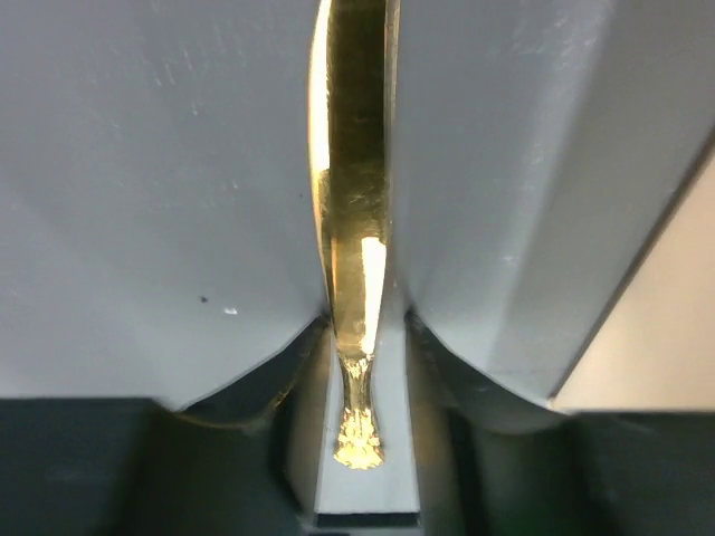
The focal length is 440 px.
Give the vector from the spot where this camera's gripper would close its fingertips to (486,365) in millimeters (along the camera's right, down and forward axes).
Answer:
(47, 19, 20)

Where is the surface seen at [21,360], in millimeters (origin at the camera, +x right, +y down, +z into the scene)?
(-134, 36, 170)

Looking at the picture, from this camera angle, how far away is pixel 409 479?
26.3 cm

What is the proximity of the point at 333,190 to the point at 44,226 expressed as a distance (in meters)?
0.083

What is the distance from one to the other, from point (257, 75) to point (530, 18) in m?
0.055

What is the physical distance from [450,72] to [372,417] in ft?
0.493

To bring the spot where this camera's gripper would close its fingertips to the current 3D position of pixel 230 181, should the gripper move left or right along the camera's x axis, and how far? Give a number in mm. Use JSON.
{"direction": "left", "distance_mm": 34}

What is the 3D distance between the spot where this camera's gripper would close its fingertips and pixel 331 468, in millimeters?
141

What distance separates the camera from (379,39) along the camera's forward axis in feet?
0.277

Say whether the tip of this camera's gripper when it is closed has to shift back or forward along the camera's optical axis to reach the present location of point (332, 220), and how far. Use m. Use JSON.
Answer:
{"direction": "back", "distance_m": 0.034}

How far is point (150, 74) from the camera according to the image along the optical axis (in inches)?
3.54

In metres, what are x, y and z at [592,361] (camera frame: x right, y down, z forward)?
(0.082, 0.033, 0.154)

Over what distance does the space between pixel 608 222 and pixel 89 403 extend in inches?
4.84

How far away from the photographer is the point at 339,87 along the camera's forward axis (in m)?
0.091

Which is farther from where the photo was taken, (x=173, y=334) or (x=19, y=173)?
(x=173, y=334)

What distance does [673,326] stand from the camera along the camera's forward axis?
113mm

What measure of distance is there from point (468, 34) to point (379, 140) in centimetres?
2.8

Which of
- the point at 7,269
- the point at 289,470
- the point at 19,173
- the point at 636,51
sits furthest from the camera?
the point at 7,269

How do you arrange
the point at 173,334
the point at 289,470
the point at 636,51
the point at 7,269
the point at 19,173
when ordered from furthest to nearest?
the point at 173,334
the point at 7,269
the point at 19,173
the point at 636,51
the point at 289,470

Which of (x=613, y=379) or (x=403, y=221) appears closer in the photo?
(x=403, y=221)

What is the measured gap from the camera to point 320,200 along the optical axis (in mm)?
111

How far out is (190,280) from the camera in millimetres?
136

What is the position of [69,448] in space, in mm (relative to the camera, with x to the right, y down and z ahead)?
(-22, 13, 32)

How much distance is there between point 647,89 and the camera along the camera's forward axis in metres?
0.091

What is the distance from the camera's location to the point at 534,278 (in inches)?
5.25

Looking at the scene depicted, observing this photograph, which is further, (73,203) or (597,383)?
(597,383)
